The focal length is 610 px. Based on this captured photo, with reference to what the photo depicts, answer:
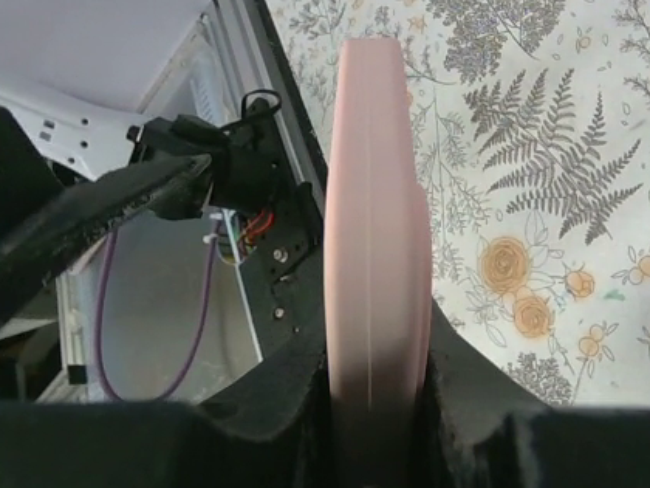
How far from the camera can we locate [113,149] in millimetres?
509

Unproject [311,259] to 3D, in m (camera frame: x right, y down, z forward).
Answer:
(-0.011, 0.014, 0.560)

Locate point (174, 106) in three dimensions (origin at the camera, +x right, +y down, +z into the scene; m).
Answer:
(-0.198, -0.183, 0.816)

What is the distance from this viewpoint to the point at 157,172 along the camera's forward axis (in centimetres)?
21.4

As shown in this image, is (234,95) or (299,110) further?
(234,95)

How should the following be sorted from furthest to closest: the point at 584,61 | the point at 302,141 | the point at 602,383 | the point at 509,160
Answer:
the point at 302,141, the point at 509,160, the point at 584,61, the point at 602,383

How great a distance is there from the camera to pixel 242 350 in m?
0.626

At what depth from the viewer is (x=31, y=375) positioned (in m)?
2.766

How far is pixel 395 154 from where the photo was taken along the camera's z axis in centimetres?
8.1

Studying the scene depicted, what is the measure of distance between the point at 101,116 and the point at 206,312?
25.6cm

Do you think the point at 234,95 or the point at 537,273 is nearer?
the point at 537,273

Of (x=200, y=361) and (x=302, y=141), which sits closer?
(x=302, y=141)

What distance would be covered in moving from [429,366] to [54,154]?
48.6 centimetres

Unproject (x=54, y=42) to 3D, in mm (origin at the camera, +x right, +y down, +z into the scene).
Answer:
(-338, -254, 782)

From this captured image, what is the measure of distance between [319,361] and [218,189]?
0.486 m

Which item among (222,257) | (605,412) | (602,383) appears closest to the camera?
(605,412)

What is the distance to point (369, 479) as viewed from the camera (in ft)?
0.304

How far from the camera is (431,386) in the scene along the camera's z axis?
0.279ft

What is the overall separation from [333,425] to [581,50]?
0.377 meters

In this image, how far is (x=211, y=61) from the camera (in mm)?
757

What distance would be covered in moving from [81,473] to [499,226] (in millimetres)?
409

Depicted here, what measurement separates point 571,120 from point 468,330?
0.162 meters

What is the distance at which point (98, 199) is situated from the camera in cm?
21.3
